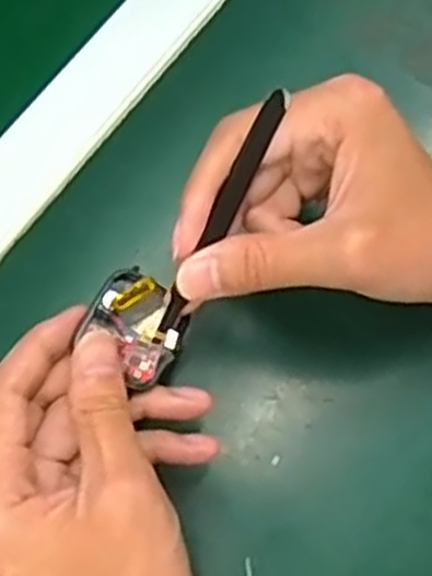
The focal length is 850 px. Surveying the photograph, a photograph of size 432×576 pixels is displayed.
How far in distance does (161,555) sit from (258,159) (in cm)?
14.4

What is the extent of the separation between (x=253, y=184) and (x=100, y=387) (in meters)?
0.096

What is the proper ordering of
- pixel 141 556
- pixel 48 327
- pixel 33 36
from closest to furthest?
pixel 141 556
pixel 48 327
pixel 33 36

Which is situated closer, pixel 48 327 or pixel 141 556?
pixel 141 556

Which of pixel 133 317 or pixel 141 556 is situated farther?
pixel 133 317

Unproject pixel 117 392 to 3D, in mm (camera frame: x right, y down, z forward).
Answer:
(-37, 39, 319)

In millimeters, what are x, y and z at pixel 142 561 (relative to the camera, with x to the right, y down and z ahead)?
(-25, 92, 290)

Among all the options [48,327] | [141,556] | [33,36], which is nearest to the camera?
[141,556]

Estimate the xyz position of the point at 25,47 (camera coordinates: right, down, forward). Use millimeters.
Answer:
(-98, -124, 436)

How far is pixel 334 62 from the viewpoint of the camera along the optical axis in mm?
435

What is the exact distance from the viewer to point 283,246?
1.002 ft

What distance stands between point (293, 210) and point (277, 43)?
132mm

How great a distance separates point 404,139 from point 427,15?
0.533ft

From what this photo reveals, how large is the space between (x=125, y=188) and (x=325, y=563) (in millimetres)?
195

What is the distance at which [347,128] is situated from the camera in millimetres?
306

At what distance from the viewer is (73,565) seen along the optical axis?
0.286 m

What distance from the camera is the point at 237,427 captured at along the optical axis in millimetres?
379

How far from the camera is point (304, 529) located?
36.6 centimetres

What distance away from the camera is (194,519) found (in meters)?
0.367

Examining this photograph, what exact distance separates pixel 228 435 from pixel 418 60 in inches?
8.46

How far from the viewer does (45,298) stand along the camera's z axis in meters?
0.395

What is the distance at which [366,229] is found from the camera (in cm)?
29.9
